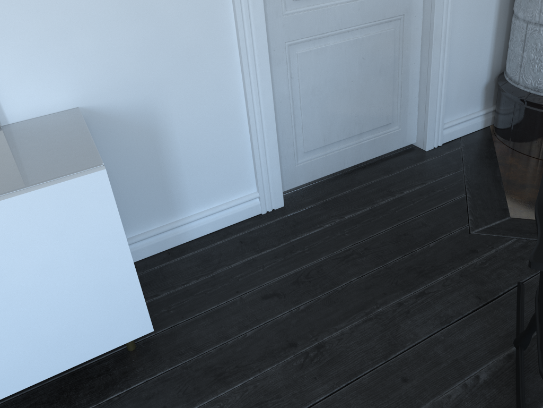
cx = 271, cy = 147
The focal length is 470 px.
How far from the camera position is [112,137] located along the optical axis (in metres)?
1.80

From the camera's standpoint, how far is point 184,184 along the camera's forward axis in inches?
79.6

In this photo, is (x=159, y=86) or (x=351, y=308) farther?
(x=159, y=86)

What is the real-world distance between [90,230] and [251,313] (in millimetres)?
704

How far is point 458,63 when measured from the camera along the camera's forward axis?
2544 mm

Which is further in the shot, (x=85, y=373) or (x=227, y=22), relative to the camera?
(x=227, y=22)

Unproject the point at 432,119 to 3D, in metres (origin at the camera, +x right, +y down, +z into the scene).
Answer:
(0.89, -0.16, 2.57)

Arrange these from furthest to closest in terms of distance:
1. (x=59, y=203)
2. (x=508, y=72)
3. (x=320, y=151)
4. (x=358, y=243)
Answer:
(x=508, y=72)
(x=320, y=151)
(x=358, y=243)
(x=59, y=203)

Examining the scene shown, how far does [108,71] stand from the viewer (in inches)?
67.0

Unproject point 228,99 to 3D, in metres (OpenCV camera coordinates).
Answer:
(-0.18, -0.20, 1.97)

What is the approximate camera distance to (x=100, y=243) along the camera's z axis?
132 cm

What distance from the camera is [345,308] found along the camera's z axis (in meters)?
1.68

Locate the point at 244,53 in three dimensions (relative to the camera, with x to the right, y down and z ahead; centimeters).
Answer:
(-11, -38, 190)

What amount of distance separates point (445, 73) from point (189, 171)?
1.45 m

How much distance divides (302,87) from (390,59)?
53 centimetres

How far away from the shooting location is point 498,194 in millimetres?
2211

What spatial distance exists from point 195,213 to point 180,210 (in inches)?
3.0

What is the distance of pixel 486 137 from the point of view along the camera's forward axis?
271cm

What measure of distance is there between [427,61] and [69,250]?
193cm

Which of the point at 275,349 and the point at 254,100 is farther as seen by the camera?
the point at 254,100

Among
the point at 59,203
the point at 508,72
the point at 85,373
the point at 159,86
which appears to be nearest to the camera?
the point at 59,203

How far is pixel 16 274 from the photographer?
48.7 inches

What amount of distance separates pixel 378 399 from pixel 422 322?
336 mm
